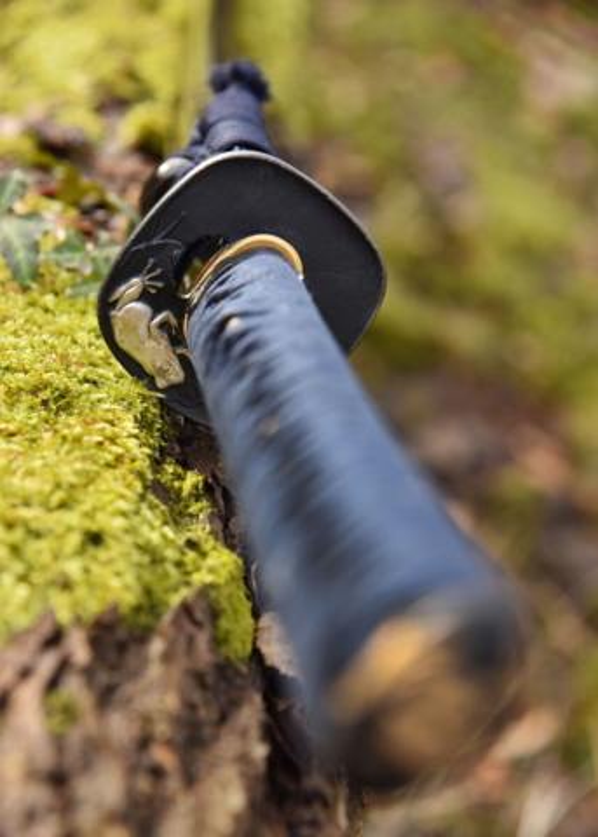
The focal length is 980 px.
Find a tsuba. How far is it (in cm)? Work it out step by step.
Pixel: (217, 225)
Endpoints: (101, 319), (349, 215)
Size in the image = √((349 - 101)² + (319 - 215)²) = 269 px
Real size ≈ 7.7 cm
Distance from the camera = focal length · real size / size in the image = 980 · 7.7 / 269 = 28.1 cm
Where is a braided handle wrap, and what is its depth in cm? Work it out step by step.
Pixel: (351, 537)
Endpoints: (225, 271), (450, 757)
Size in the image = √((450 - 225)² + (757 - 271)²) = 536 px
Real size ≈ 11.2 cm
Distance from the camera = focal length · real size / size in the image = 980 · 11.2 / 536 = 20.5 cm
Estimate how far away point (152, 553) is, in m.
0.247
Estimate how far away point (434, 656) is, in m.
0.191
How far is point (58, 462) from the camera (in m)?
0.258
